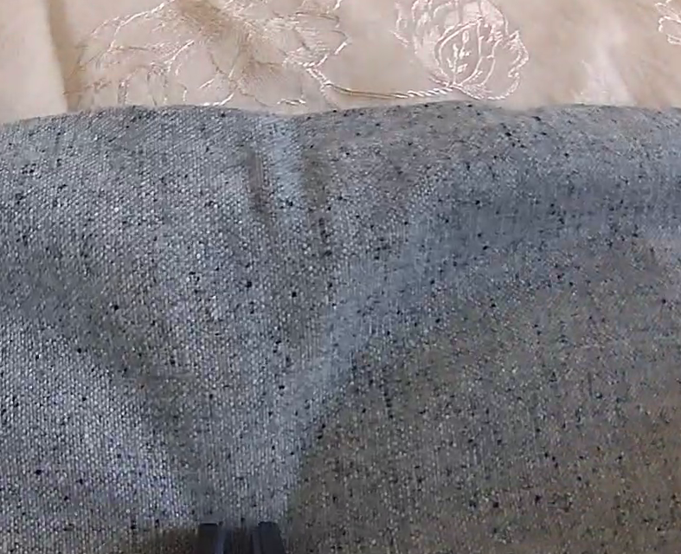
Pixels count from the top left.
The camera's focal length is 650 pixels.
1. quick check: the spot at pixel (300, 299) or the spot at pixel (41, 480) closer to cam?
The spot at pixel (41, 480).
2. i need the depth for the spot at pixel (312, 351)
Around 5.9 in.
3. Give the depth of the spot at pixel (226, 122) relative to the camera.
Around 6.8 in.
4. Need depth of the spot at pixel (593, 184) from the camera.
Around 7.0 in.
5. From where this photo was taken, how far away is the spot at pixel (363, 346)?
Around 6.1 in.
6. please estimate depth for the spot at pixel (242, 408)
Around 5.6 in.
